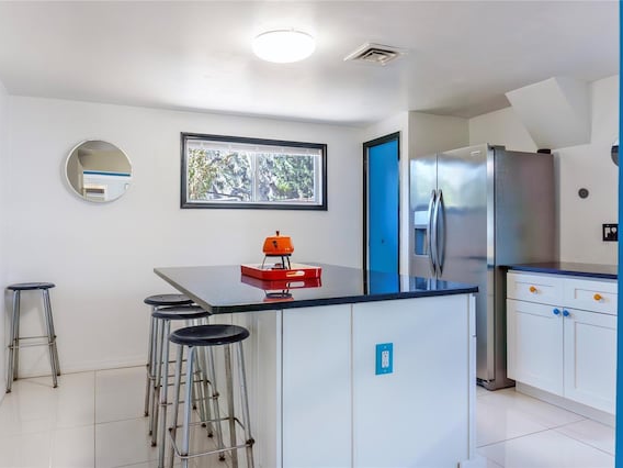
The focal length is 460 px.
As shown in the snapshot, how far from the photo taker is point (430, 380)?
213 centimetres

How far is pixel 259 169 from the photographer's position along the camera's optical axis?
4.82 metres

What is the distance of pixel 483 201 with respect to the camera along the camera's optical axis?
355 cm

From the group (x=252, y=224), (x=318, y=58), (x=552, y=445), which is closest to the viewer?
(x=552, y=445)

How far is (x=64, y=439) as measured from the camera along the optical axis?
2.72 meters

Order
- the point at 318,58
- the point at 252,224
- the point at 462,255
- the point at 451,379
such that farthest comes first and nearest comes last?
the point at 252,224 → the point at 462,255 → the point at 318,58 → the point at 451,379

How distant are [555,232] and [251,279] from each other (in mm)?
2700

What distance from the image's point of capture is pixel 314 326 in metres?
1.88

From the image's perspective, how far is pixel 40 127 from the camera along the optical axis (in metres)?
3.96

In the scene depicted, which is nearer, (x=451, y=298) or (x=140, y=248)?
(x=451, y=298)

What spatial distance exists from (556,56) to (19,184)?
13.8 ft

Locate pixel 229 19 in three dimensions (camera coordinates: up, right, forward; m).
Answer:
(1.16, -0.44, 2.50)

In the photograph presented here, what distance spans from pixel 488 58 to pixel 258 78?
162 cm

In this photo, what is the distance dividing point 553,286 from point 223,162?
3152 mm

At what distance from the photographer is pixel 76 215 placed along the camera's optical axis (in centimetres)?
409

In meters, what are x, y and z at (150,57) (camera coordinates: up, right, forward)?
(1.16, -1.06, 3.05)

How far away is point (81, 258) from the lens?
4090 millimetres

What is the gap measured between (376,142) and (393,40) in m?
2.23

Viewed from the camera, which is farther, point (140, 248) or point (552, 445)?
point (140, 248)

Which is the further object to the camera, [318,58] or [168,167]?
[168,167]

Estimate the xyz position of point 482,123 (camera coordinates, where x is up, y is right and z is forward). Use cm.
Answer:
(110, 171, 464)

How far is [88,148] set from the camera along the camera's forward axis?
4090 mm

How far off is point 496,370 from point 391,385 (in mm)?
1895
